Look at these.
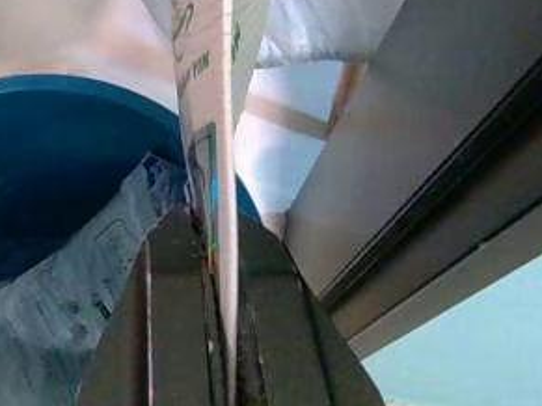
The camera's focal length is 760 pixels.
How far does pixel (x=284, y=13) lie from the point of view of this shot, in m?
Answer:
0.606
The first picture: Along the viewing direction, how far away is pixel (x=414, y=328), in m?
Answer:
0.459
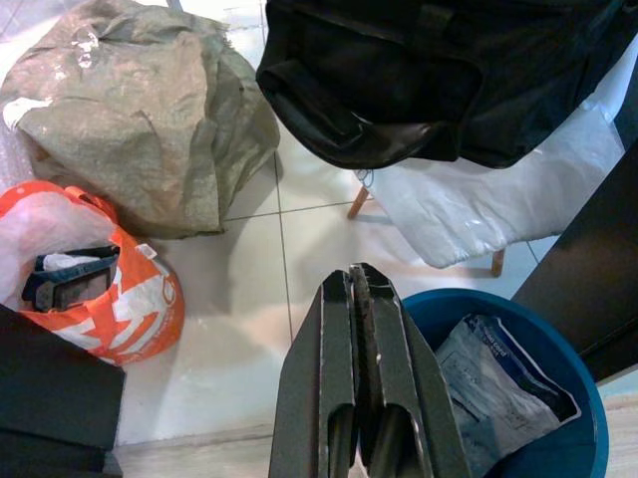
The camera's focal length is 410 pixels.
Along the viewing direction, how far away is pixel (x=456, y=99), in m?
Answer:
0.476
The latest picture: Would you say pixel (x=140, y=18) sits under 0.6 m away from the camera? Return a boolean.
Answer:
False
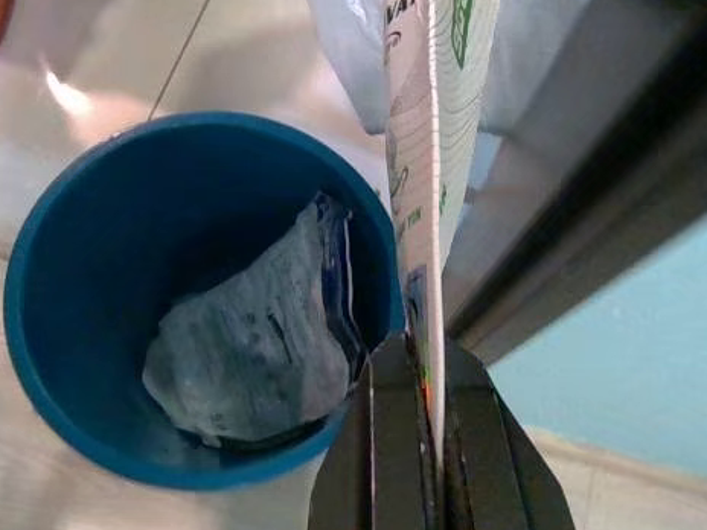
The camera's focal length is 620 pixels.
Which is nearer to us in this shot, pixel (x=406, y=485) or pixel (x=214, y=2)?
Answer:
pixel (x=406, y=485)
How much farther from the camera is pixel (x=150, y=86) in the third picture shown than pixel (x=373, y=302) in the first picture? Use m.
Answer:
0.401
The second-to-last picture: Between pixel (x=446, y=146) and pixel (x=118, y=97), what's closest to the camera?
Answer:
pixel (x=446, y=146)
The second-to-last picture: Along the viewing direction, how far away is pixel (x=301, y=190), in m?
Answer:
1.076
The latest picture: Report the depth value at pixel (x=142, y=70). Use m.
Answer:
0.875
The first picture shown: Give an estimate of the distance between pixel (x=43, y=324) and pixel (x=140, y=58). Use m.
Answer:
0.336
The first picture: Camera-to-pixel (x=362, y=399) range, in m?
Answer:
0.077
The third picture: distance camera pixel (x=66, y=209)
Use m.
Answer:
0.486
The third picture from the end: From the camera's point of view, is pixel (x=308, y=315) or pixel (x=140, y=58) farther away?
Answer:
pixel (x=140, y=58)
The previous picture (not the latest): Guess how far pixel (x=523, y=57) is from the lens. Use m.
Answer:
0.425
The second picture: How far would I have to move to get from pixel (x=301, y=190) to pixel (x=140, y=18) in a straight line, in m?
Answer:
0.557
